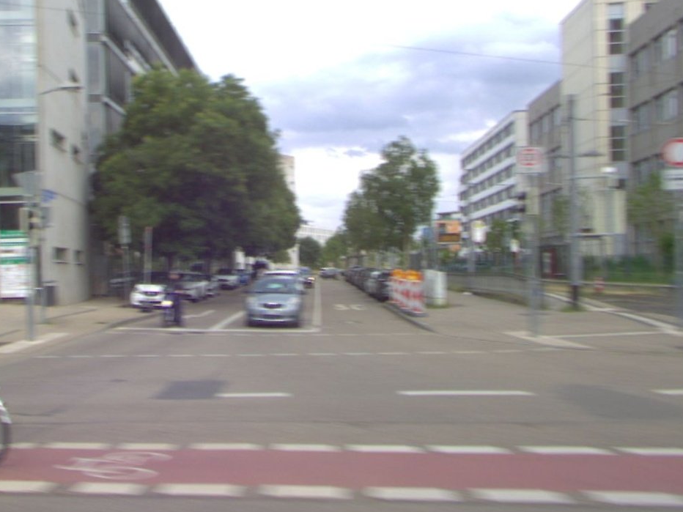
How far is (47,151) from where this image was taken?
2500 cm

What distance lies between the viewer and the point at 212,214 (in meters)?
31.2

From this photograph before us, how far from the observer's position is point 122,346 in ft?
50.2

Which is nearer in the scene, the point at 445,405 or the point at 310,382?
the point at 445,405

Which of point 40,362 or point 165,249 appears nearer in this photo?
point 40,362

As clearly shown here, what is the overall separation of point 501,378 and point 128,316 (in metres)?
15.4

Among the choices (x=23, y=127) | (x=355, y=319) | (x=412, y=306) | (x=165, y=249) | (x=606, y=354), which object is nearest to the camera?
(x=606, y=354)

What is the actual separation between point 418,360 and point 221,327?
31.9 ft

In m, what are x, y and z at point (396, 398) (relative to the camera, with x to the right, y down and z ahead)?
(0.62, 1.63, 8.76)

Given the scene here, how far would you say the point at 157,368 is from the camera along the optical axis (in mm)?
11872

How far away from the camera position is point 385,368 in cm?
1163

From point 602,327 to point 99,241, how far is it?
2695 cm

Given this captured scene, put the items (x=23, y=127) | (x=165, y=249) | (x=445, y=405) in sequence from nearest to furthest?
(x=445, y=405) → (x=23, y=127) → (x=165, y=249)

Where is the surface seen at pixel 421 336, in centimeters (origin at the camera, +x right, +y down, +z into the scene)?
(179, 183, 1764)

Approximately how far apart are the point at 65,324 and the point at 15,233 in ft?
22.6

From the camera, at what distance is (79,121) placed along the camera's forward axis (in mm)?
30745

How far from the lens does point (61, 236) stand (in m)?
26.5

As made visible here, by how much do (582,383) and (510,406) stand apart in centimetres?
215

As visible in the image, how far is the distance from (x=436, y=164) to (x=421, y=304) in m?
10.5

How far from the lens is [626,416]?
26.0ft

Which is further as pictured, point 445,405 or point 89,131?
point 89,131

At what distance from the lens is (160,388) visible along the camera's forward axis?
9859 millimetres

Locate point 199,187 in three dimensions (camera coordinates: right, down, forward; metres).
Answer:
(-6.43, -3.01, 32.15)
